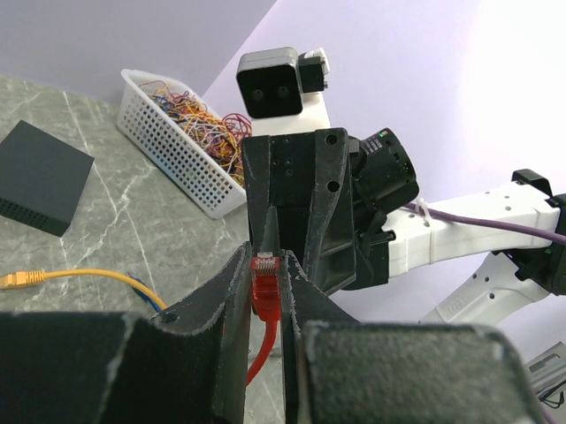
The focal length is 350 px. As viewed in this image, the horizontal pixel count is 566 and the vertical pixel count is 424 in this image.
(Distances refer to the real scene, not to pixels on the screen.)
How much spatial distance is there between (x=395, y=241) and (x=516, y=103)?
0.542m

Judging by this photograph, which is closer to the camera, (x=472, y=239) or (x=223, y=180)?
(x=472, y=239)

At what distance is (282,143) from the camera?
0.782 feet

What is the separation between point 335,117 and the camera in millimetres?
811

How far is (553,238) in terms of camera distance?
13.63 inches

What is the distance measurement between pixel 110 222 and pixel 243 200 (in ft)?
0.783

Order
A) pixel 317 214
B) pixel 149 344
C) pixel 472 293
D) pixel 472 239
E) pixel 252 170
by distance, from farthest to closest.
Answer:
1. pixel 472 293
2. pixel 472 239
3. pixel 252 170
4. pixel 317 214
5. pixel 149 344

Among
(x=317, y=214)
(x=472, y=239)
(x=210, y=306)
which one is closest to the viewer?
(x=210, y=306)

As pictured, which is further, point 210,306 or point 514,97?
point 514,97

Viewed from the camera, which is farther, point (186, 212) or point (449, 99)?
point (449, 99)

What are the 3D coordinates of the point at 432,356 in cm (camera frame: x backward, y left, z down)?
(-3.2, -1.4, 1.3)

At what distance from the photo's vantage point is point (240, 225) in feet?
2.482

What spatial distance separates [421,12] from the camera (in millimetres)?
723

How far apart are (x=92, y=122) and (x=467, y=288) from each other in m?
0.670

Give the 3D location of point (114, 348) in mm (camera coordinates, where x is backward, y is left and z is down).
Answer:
(-33, 16, 13)

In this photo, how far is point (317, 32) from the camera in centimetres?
80.9

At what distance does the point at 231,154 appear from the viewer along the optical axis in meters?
0.686

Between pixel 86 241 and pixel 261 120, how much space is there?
299mm

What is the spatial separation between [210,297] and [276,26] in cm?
89.7

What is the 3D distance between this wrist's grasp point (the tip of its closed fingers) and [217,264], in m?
0.462

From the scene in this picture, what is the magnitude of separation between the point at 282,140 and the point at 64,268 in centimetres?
29.9

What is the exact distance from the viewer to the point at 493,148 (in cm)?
69.5

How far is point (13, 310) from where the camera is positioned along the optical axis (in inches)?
12.28

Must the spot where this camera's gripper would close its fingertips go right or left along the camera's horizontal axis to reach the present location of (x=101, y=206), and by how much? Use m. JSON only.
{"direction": "left", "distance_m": 0.251}

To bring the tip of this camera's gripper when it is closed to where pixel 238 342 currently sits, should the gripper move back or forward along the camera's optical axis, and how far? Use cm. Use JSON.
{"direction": "back", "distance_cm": 5.6}

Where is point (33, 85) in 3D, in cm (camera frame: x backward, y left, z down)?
(-57.9, 42.0, -21.8)

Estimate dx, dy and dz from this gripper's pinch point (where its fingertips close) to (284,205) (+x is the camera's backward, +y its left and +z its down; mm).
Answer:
(-91, -8, -24)
